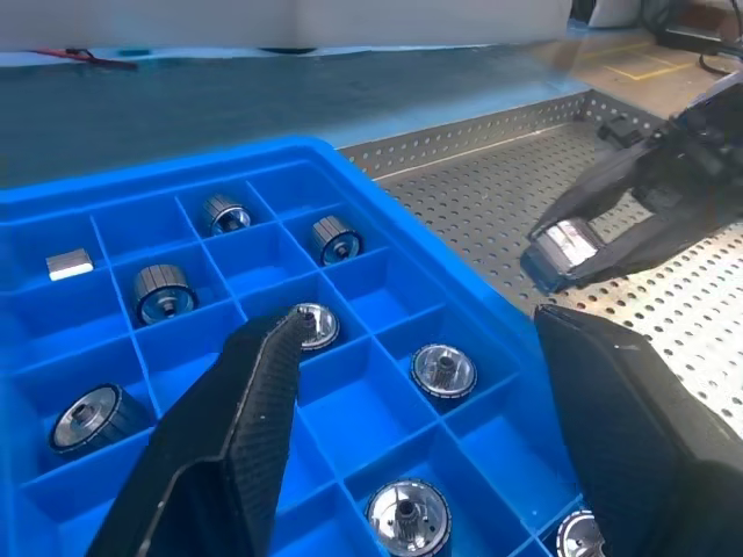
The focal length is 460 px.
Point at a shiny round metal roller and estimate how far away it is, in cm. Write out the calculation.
Location: (164, 295)
Opposite edges: (134, 299), (186, 284)
Apparent size = √((186 - 134)² + (299 - 284)²) = 54 px
Actual size ≈ 2.7 cm
Distance = focal length · actual size / apparent size = 460 · 2.7 / 54 = 23.0 cm
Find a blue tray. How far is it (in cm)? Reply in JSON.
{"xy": [367, 429], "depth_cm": 22.3}
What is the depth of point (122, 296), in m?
0.249
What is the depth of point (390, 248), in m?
0.285
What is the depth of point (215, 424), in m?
0.063
